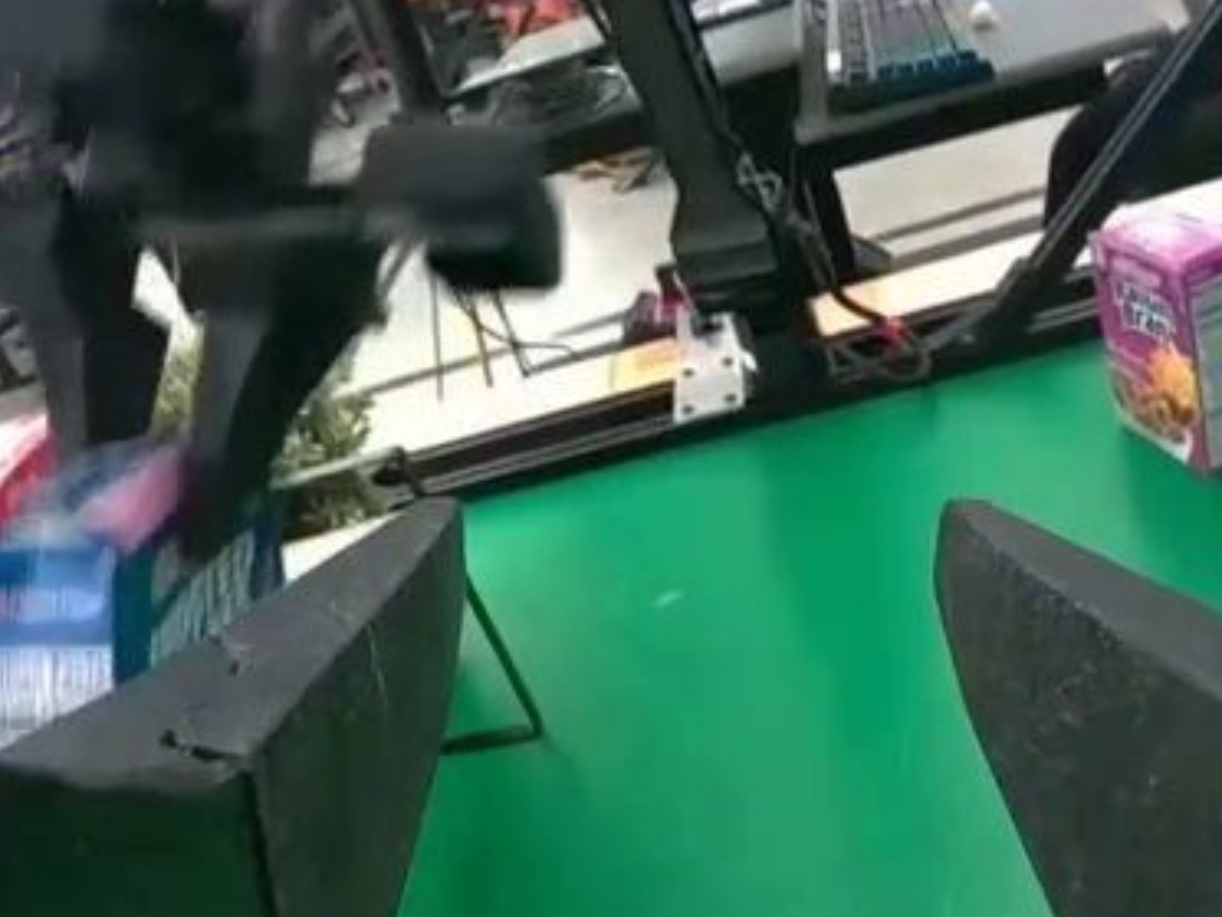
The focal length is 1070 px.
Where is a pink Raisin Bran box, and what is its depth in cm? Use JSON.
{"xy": [1177, 267], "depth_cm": 49.2}
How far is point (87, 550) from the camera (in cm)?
21.5
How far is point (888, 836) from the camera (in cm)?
42.6
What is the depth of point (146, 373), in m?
0.286
